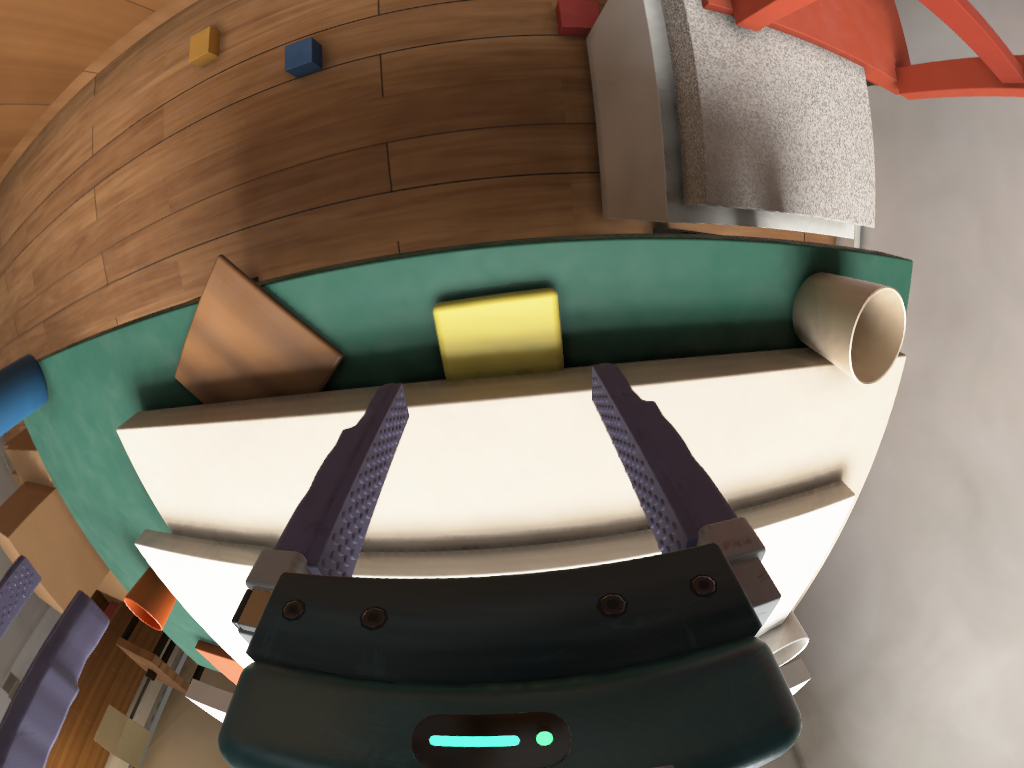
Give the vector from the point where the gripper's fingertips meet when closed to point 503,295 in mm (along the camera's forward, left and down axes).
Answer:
(59, -1, -55)

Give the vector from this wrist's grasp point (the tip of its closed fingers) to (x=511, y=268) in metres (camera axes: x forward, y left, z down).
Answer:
(0.060, -0.006, -0.072)

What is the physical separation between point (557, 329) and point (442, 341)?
0.230 feet

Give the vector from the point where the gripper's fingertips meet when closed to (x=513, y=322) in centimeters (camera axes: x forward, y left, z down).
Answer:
(6.4, -0.7, -4.0)

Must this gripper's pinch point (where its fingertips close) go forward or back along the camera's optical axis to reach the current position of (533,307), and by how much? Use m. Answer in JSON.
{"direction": "forward", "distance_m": 0.061}

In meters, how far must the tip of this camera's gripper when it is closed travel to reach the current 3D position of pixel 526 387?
0.062

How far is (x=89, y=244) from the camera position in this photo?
79.0 centimetres

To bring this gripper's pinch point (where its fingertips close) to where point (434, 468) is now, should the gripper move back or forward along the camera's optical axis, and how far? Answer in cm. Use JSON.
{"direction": "forward", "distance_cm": 6.9}

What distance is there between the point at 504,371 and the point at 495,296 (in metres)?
0.047

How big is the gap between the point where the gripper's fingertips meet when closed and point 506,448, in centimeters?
7.4

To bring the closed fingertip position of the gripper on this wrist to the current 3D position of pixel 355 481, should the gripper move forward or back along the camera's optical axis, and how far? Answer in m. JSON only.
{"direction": "back", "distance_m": 0.064}

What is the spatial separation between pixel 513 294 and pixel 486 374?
0.053 meters

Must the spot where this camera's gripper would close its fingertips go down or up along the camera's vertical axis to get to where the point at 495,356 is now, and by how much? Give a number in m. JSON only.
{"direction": "up", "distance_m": 0.020}

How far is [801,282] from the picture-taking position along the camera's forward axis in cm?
23.4

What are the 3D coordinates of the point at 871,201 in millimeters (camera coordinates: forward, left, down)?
(445, -654, -332)

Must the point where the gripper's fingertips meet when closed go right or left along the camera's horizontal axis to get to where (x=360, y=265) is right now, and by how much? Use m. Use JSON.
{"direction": "left", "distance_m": 0.088}

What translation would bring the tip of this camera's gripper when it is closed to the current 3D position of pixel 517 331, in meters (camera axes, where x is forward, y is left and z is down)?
(0.066, -0.009, -0.035)

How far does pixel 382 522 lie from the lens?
10.07 inches

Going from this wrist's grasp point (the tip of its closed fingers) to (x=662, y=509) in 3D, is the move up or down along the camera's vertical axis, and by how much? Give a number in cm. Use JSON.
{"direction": "down", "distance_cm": 2.8}

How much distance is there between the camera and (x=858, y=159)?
415mm
